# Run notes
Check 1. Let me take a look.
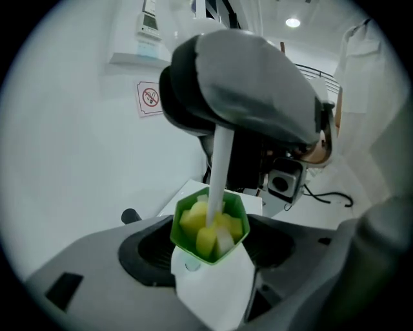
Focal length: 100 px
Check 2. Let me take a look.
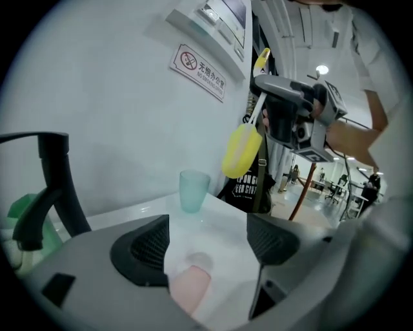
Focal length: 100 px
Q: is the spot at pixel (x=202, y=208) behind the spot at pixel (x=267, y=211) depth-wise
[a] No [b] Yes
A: a
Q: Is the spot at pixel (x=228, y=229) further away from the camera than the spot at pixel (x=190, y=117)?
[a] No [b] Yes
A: a
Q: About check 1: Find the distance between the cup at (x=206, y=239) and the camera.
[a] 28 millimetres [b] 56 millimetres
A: b
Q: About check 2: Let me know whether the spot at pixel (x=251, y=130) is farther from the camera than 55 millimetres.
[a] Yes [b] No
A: a
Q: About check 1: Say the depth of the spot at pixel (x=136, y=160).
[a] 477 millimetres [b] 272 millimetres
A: b
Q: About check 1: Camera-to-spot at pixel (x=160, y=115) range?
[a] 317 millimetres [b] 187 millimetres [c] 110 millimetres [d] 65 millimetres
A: a
